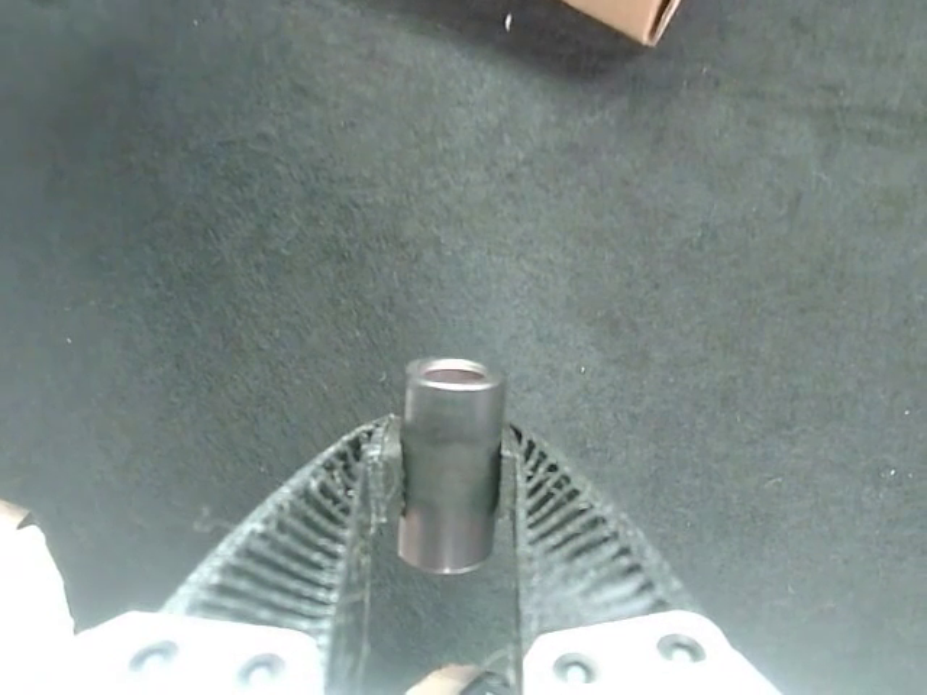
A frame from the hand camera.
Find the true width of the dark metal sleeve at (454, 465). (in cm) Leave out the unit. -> 1.8
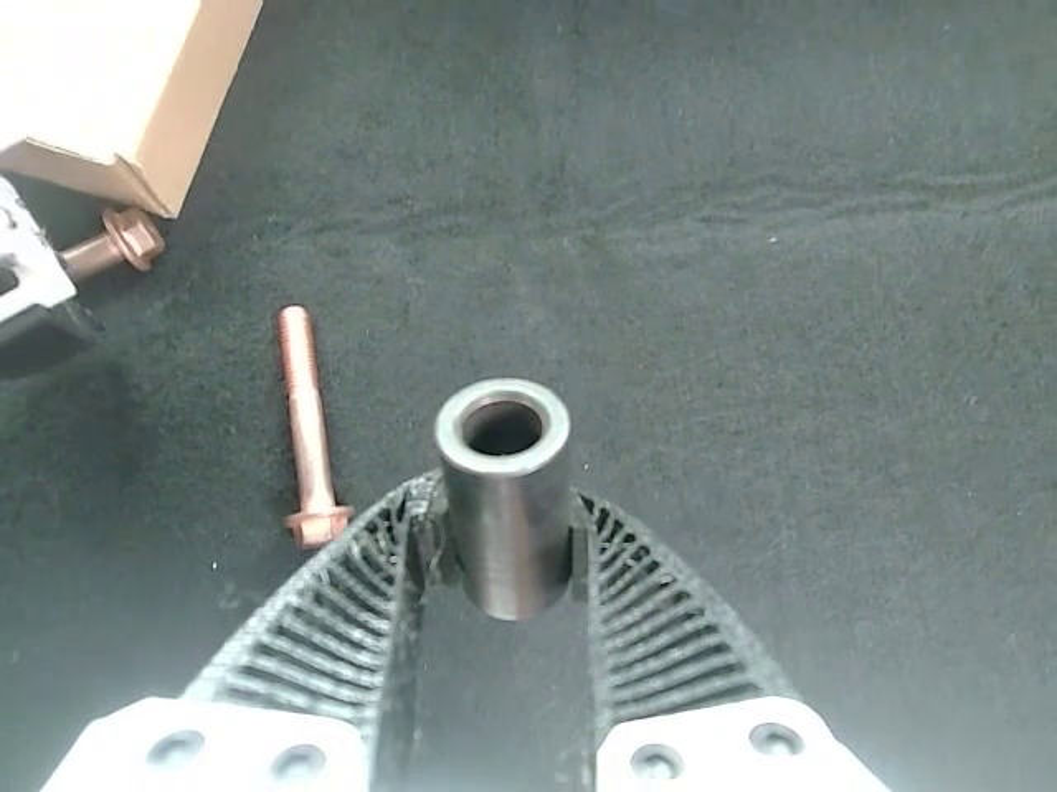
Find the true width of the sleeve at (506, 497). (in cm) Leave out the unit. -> 1.8
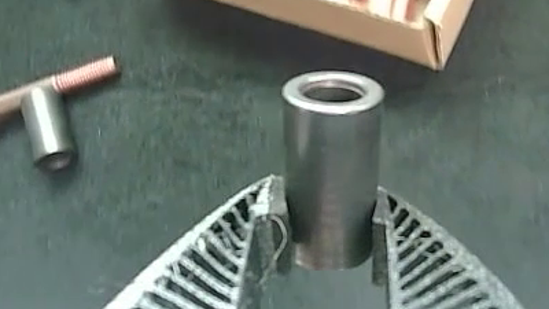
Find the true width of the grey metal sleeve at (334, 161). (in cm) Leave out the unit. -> 1.8
